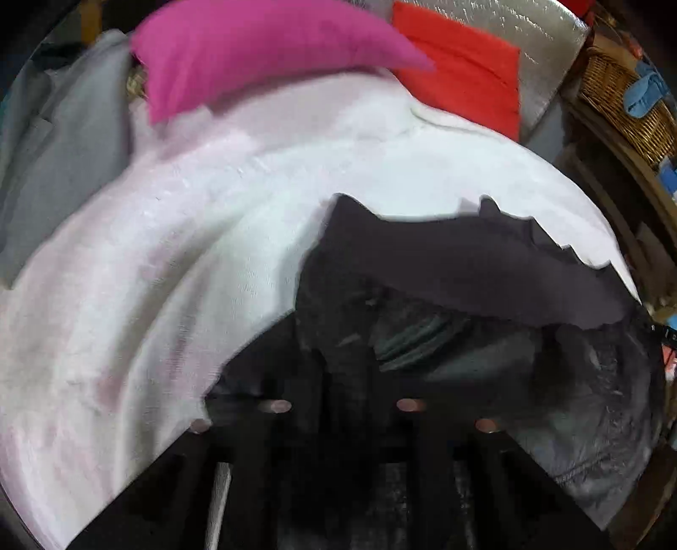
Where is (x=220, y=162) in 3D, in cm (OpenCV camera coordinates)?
(-14.7, -15.8, 27.7)

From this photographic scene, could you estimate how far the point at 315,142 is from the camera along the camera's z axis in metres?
0.303

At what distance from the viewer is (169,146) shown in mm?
263

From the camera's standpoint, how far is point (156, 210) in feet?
0.724

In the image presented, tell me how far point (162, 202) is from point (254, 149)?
0.133 meters

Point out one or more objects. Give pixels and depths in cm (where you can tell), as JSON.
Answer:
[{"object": "white bed cover", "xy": [169, 254], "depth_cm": 19.3}, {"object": "red cushion", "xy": [465, 71]}, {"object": "large black garment", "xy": [465, 262]}, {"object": "wicker basket", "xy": [607, 87]}, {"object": "pink pillow", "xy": [262, 51]}]

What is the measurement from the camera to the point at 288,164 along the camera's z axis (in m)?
0.288

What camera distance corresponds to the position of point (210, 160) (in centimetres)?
27.5

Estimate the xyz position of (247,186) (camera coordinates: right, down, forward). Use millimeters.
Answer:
(-95, -108, 252)

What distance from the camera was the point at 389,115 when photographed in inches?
13.04

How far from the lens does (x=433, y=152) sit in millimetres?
363

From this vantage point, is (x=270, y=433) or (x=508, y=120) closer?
(x=270, y=433)

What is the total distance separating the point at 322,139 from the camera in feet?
0.997

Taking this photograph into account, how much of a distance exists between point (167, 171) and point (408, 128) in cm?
36.4

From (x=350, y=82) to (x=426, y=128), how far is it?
6.89 inches

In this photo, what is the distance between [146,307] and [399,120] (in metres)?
0.415

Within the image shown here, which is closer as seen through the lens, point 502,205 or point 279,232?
point 279,232

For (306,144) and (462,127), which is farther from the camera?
(462,127)
